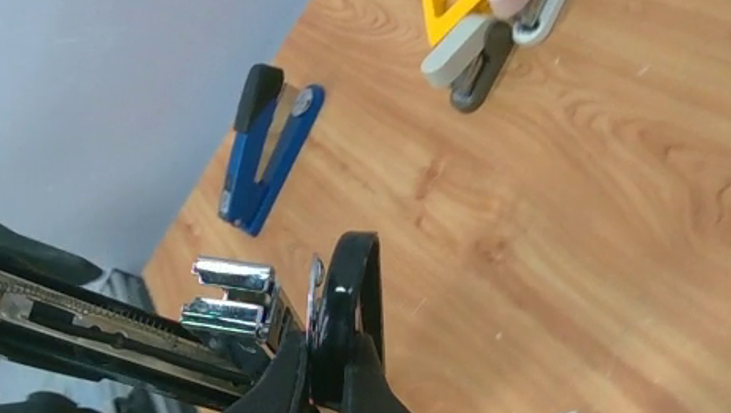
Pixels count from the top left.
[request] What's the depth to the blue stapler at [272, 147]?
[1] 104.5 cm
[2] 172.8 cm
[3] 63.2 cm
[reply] [3] 63.2 cm
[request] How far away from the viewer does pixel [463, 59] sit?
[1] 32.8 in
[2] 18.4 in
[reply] [2] 18.4 in
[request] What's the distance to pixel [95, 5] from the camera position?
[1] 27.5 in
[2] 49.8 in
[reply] [1] 27.5 in
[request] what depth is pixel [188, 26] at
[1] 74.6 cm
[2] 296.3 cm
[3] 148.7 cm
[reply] [1] 74.6 cm
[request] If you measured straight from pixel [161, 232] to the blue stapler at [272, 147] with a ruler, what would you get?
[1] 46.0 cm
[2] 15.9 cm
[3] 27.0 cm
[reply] [3] 27.0 cm
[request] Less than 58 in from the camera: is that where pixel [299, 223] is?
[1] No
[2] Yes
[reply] [2] Yes
